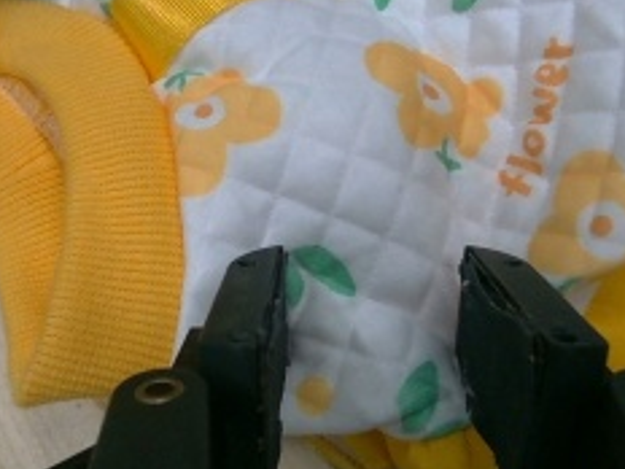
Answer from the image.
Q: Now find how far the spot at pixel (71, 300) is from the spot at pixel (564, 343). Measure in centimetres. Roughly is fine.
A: 7 centimeters
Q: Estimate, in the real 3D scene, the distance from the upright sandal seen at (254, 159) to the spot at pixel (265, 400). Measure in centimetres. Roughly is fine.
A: I can't spot any upright sandal.
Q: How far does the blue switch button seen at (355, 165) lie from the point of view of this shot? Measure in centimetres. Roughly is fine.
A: No blue switch button in view, so I can't say.
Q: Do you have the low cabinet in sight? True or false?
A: false
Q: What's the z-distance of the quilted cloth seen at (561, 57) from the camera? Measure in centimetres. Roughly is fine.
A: 11 centimeters
